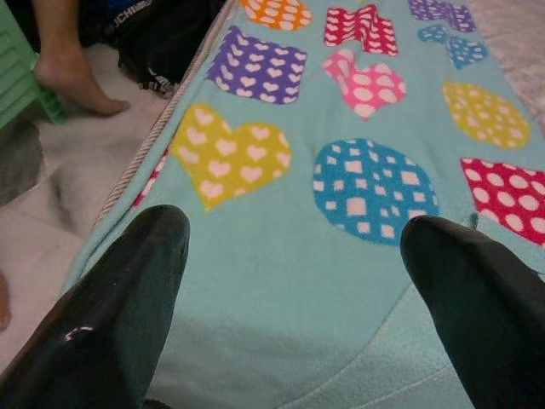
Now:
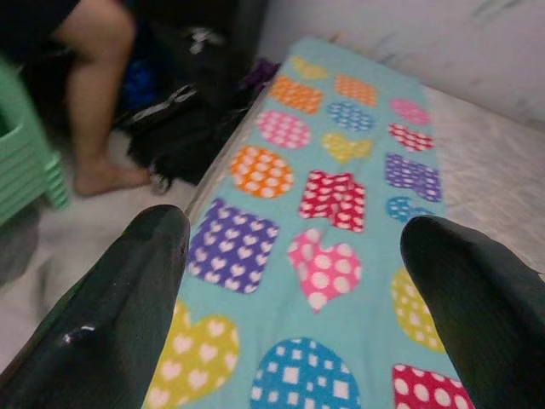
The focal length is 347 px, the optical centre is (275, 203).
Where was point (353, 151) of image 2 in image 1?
out of view
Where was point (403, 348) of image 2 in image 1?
[467, 145]
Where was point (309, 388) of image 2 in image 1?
[376, 177]
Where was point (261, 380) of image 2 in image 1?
[322, 173]
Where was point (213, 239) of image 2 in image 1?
[237, 61]
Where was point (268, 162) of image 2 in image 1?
[279, 1]
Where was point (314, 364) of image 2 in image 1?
[376, 159]
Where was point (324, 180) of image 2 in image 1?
[344, 15]
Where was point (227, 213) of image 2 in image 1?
[247, 41]
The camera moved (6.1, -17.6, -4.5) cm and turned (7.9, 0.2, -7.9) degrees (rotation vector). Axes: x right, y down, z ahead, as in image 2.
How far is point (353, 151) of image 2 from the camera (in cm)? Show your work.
Same point in image 1: out of view, so can't triangulate
Depth ≈ 79.1 cm
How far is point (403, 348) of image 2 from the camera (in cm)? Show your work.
Same point in image 1: (467, 145)
Lens distortion: small
Without the rotation = (467, 145) rotated by (-7.9, -0.2, 7.9) degrees = (467, 220)
Disparity in y = 220 − 348 = -128 px
Pixels from centre = 220 − 203 = 17 px
Depth = (focal length × move down − pixels from centre × move ahead) / disparity = (347 × (-17.6) − 17 × (-4.5)) / (-128) = (-6107.2 − (-76.5)) / (-128) = -6030.7 / (-128) = 47.1 cm
